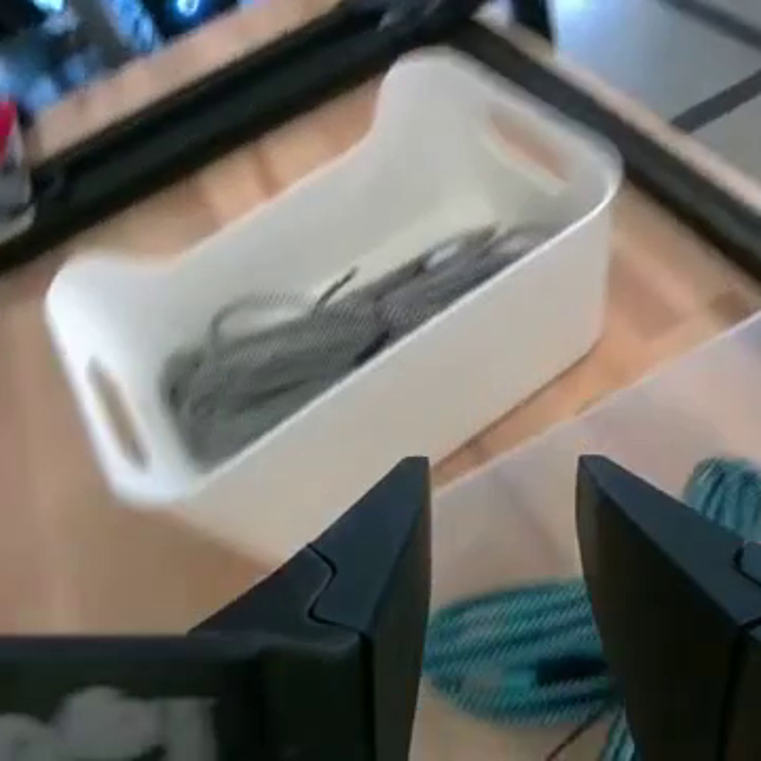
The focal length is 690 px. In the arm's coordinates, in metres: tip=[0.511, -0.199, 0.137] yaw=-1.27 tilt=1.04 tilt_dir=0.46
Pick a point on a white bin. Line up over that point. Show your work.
White bin: pixel (328, 316)
Where the gripper would land: (596, 676)
Error right in the image ≈ -0.088 m
Error up in the image ≈ 0.137 m
Image right, in the arm's axes = (cos(yaw), sin(yaw)) = (cos(-1.27), sin(-1.27)) = (0.296, -0.955)
Image up, in the arm's axes = (-sin(yaw), cos(yaw)) = (0.955, 0.296)
Move = error right × image right + error up × image up = -0.088 × (0.296, -0.955) + 0.137 × (0.955, 0.296) = (0.105, 0.125) m
New position = tip + move = (0.511, -0.199) + (0.105, 0.125) = (0.616, -0.074) m
Distance to move = √(0.105² + 0.125²) = 0.163 m
Lined up before moving (within 0.02 m)? 0.163 ≥ 0.02, so no
